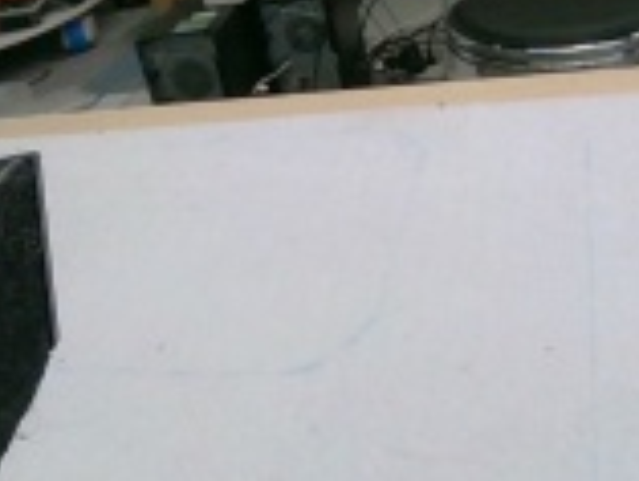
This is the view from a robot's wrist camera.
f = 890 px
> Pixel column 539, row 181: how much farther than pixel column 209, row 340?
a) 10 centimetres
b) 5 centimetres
b
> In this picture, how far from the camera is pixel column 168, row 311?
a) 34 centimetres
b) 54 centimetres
a
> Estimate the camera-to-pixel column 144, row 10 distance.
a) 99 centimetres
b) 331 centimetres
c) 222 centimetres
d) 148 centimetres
b
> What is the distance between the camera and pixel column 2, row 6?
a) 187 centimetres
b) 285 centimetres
b
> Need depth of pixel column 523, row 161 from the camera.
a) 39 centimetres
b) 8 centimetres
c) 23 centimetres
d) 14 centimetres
a
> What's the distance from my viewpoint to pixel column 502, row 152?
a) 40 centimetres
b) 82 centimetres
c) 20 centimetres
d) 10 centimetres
a
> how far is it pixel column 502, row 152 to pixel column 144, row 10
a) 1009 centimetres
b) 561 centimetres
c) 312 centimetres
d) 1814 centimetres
c
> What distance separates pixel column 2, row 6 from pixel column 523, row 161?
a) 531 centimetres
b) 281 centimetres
b
